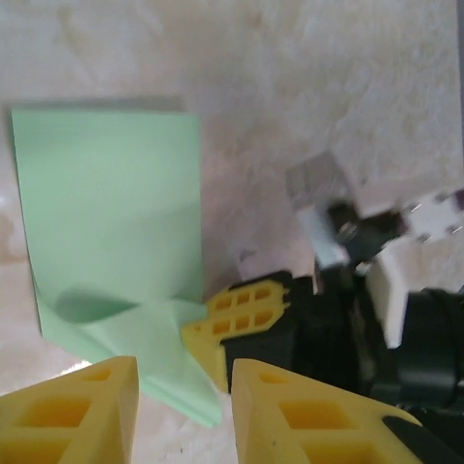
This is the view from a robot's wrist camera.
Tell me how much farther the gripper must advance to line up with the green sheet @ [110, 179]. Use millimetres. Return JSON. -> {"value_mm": 114}
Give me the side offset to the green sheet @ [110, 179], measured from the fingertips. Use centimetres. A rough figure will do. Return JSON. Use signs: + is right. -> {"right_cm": -4}
